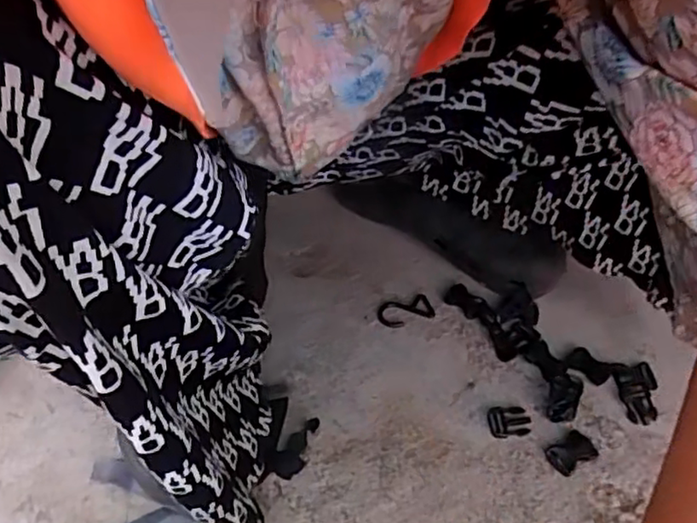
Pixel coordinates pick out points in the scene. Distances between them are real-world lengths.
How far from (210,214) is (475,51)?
190 millimetres

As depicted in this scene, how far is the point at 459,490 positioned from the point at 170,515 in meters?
0.22

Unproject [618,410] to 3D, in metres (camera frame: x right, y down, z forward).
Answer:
(0.225, 0.125, 0.529)

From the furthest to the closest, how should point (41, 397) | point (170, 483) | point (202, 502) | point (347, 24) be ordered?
point (41, 397)
point (202, 502)
point (170, 483)
point (347, 24)

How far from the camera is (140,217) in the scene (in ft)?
0.81

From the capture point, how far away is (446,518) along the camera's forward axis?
0.47 metres

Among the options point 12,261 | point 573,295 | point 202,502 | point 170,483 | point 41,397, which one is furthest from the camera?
point 573,295

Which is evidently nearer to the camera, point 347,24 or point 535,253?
point 347,24

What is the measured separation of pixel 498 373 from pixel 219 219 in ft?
1.15

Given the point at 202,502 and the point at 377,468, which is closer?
the point at 202,502

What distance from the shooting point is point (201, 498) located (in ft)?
1.14

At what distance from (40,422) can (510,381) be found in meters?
0.40

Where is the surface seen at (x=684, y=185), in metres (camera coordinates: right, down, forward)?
(0.125, -0.028, 0.236)

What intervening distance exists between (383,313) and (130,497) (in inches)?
10.34

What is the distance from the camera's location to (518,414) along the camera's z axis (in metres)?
0.53

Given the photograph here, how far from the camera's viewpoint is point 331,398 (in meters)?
0.54

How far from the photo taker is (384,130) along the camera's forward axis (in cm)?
43.1

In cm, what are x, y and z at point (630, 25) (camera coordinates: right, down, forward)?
(11.3, -9.5, 25.4)

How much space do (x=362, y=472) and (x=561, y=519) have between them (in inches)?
5.95

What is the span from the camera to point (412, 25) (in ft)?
1.03

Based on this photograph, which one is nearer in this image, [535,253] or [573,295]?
[535,253]

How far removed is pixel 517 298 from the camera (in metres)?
0.59

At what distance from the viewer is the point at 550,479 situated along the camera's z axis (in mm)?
490
